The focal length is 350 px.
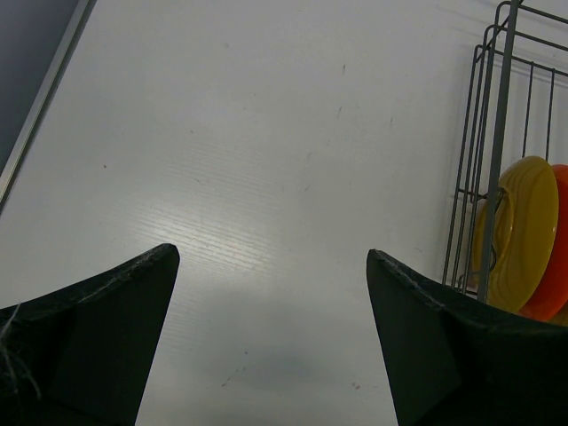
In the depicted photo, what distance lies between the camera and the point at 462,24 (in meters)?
0.450

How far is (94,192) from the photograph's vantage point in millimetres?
356

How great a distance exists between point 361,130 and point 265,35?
0.525 ft

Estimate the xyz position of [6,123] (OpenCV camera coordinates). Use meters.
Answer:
(-0.292, -0.097, 0.362)

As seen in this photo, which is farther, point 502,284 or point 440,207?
point 440,207

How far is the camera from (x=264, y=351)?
0.349m

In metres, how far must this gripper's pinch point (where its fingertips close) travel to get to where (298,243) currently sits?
0.225

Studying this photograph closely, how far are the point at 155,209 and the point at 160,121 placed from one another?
9.8 centimetres

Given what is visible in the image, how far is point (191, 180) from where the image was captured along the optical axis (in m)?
0.370

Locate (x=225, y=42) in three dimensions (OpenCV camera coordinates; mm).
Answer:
(-68, -203, 404)

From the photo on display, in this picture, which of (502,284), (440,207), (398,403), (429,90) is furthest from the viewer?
(429,90)

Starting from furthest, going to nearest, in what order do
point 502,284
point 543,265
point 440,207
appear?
1. point 440,207
2. point 502,284
3. point 543,265

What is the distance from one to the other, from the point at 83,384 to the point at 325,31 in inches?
17.43

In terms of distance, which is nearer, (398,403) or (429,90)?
(398,403)

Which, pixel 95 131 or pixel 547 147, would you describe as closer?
pixel 95 131

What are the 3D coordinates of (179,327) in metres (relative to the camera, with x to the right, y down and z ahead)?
(-0.103, 0.109, 0.343)

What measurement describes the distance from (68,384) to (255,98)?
362mm

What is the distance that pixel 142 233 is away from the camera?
1.164ft

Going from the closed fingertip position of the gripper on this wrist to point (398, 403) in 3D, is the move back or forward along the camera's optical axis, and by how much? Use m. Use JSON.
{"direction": "back", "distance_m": 0.043}

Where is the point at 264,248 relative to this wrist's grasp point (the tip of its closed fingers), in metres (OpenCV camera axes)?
(-0.014, 0.017, 0.218)

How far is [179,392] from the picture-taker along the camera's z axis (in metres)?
0.333

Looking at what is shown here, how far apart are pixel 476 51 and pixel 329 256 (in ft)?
1.069

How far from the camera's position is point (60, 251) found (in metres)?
0.342

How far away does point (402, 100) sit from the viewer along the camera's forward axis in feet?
1.374

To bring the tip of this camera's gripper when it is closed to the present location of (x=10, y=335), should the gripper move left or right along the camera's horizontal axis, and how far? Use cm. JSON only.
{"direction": "left", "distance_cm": 4.2}

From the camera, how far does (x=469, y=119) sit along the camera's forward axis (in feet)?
1.393

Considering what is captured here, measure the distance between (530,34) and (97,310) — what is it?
591mm
